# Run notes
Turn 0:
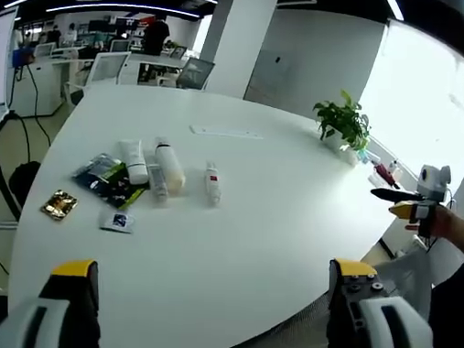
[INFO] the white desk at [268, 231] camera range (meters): 0.382
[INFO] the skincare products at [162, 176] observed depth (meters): 0.363
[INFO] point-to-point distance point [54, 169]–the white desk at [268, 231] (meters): 0.495
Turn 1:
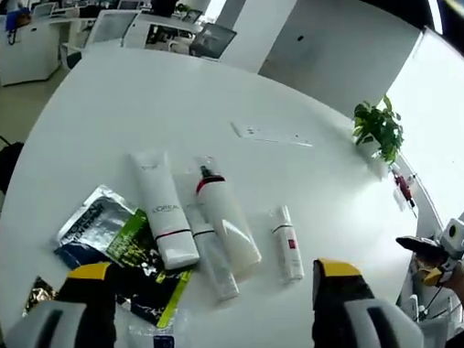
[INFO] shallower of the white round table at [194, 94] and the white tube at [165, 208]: white tube
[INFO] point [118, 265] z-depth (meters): 0.166
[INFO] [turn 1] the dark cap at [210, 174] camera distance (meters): 0.270
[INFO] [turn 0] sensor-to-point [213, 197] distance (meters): 0.380
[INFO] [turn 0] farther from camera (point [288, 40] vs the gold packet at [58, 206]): point [288, 40]
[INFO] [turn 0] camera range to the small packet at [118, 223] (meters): 0.276
